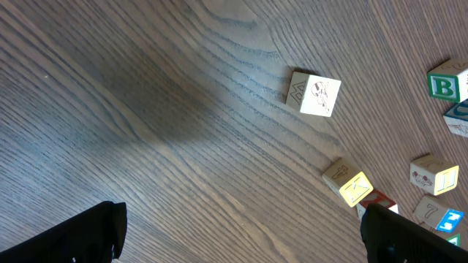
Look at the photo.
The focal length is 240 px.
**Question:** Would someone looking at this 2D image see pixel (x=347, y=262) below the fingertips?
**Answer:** yes

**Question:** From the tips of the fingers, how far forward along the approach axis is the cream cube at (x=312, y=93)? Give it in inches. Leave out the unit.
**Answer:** 4.5

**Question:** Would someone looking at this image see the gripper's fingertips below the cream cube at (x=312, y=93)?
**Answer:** yes

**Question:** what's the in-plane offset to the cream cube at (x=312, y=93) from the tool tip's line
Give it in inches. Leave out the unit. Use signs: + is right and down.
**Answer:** [+2.5, -0.6]

